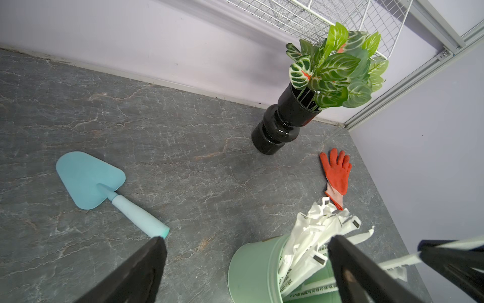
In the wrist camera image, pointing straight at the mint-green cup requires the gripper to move down.
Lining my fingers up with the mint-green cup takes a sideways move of 1.5 cm right.
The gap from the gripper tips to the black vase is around 31.5 cm.
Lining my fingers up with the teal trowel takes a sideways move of 25.2 cm left.
